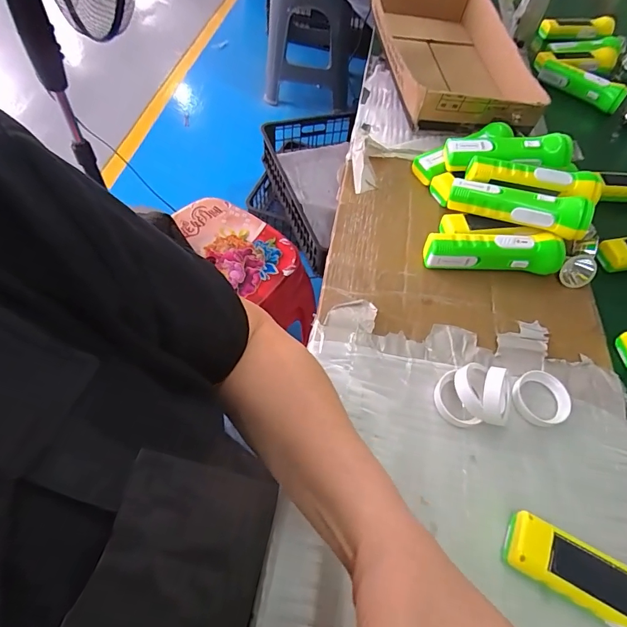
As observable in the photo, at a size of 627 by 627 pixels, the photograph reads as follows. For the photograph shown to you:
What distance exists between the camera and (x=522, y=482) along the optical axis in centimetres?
36.4

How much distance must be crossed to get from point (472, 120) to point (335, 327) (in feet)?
1.242

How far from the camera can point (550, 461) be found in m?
0.371

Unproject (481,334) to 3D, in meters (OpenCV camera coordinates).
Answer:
(0.185, 0.021, 0.433)

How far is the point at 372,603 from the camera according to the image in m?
0.183

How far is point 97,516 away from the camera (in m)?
0.174

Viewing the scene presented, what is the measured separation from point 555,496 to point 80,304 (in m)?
0.394

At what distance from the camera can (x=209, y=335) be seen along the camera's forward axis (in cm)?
26.3

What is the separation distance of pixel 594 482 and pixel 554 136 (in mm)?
385

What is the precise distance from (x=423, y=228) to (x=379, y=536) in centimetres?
37.9

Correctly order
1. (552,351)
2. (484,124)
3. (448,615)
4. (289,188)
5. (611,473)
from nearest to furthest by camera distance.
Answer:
(448,615) → (611,473) → (552,351) → (484,124) → (289,188)

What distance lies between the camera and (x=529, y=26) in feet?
2.165

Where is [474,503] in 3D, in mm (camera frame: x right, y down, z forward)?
(141, 162, 355)

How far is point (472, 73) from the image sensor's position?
2.385 feet

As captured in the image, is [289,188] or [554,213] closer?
[554,213]

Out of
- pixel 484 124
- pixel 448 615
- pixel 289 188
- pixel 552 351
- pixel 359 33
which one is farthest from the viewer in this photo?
pixel 359 33

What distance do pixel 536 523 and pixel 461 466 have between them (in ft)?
0.231

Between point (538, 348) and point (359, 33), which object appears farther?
point (359, 33)

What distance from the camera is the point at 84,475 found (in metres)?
0.173

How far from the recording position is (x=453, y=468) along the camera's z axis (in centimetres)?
37.0

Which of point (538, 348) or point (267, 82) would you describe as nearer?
point (538, 348)

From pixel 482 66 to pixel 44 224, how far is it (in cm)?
80.3

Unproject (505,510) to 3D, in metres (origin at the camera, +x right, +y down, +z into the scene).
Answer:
(0.167, 0.167, 0.353)
